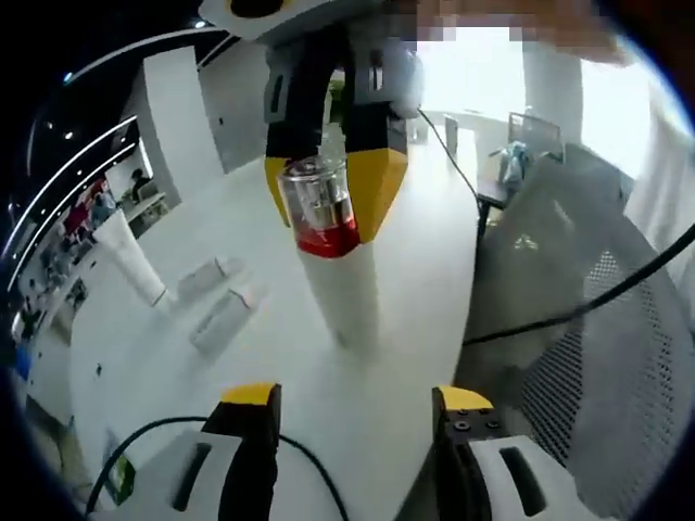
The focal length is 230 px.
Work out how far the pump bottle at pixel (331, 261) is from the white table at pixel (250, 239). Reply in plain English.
Straight-line distance, the pump bottle at pixel (331, 261) to the white table at pixel (250, 239): 0.329 m.
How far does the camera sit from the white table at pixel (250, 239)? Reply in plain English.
The distance from the camera to the white table at pixel (250, 239) comes out to 0.392 m.
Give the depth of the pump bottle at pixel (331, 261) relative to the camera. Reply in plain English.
The camera is separated from the pump bottle at pixel (331, 261) by 0.128 m.
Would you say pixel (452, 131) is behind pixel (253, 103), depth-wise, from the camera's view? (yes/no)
no
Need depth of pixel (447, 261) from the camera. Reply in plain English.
Pixel (447, 261) sits 0.281 m from the camera.
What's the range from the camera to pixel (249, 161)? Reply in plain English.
In camera coordinates, pixel (249, 161) has a depth of 2.631 m.
